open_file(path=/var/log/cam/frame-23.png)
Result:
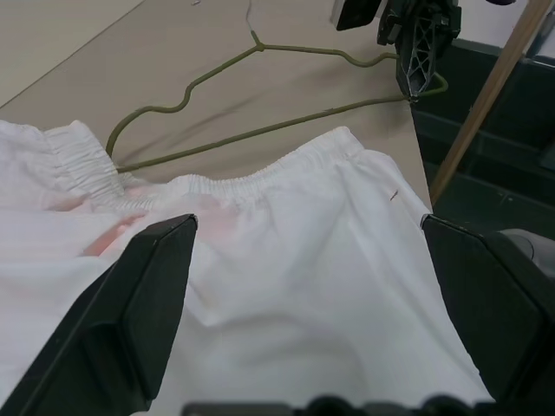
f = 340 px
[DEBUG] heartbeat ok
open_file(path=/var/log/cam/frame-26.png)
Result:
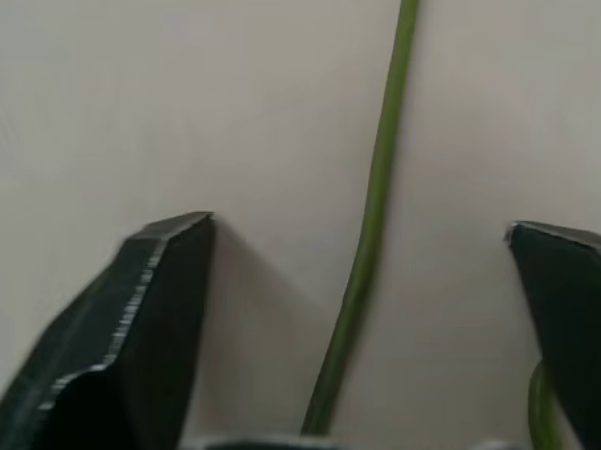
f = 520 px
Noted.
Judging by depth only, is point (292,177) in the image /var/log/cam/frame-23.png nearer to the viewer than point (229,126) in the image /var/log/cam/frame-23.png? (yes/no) Yes
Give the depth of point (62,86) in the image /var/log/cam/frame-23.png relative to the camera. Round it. It's roughly 35 cm from the lens.
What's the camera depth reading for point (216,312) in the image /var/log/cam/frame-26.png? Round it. Somewhere near 10 cm.
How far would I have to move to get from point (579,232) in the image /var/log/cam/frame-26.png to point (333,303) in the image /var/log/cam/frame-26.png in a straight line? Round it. It's about 5 cm.
